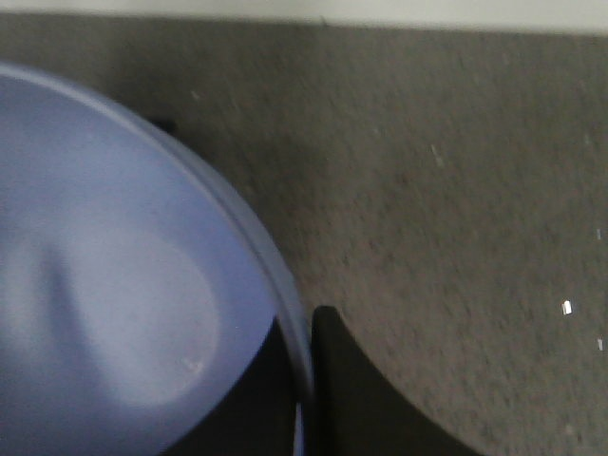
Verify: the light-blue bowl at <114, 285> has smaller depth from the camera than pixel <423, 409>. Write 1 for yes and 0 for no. 1
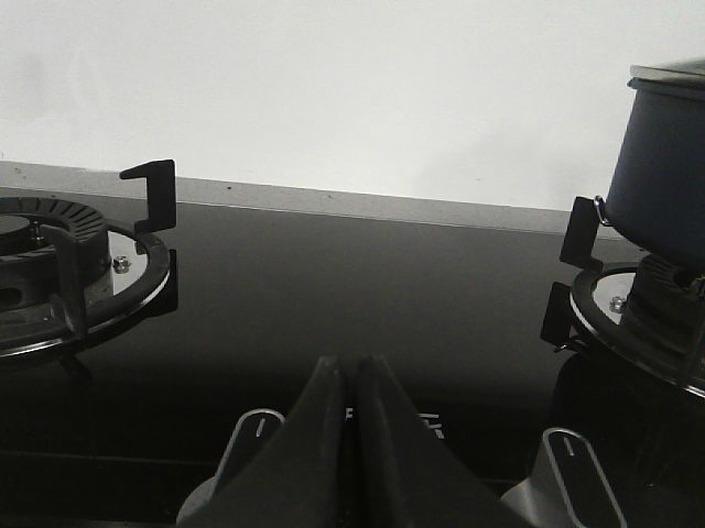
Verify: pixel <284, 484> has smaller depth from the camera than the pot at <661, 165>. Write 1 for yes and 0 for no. 1
